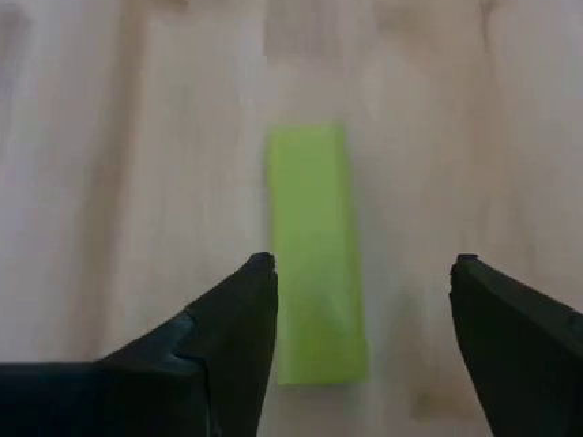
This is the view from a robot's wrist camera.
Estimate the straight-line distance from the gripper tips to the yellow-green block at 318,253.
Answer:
~0.021 m
